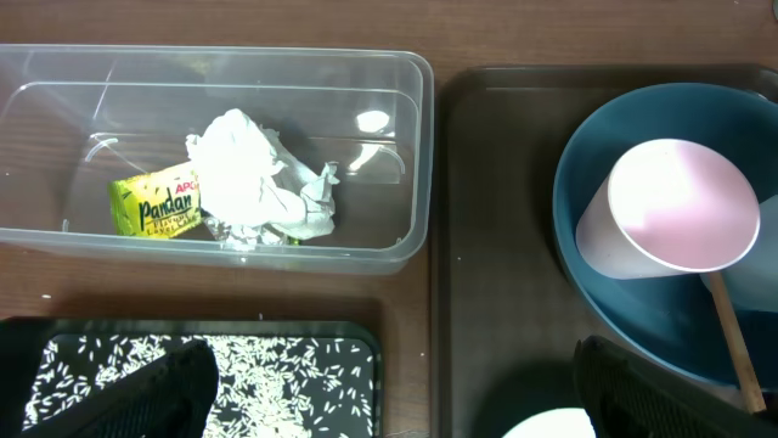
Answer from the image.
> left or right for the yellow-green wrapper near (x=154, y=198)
Left, that's it.
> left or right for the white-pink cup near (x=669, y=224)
Right, that's it.
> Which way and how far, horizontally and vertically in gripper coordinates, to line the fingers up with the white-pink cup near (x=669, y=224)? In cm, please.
Move 16 cm right and 3 cm down.
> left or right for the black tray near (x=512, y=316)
Right, that's it.
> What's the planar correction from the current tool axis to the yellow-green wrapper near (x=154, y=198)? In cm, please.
Move 19 cm left and 5 cm down.
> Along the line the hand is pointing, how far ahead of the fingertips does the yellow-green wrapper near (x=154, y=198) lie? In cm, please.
Around 21 cm to go.
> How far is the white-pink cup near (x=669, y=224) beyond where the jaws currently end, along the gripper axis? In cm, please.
14 cm along the approach axis.
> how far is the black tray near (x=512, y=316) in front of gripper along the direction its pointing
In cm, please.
Around 15 cm to go.
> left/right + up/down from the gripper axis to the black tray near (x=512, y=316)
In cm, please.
The gripper should go 9 cm right and 11 cm down.
